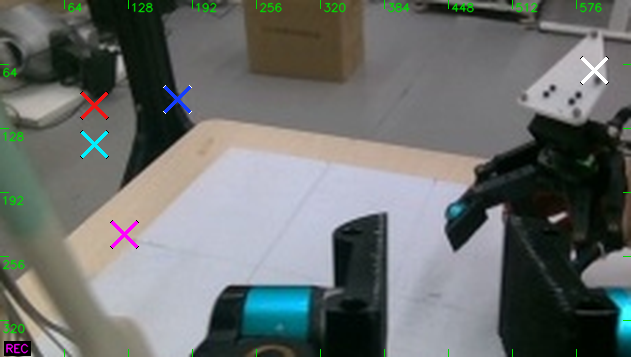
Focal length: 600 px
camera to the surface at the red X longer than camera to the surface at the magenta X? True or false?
true
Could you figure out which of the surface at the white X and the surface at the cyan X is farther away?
the surface at the cyan X
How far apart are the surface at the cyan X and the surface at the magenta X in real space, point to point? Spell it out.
one hundred sixty-four centimetres
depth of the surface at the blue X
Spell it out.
one hundred fifty-three centimetres
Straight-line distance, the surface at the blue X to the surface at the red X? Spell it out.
one hundred three centimetres
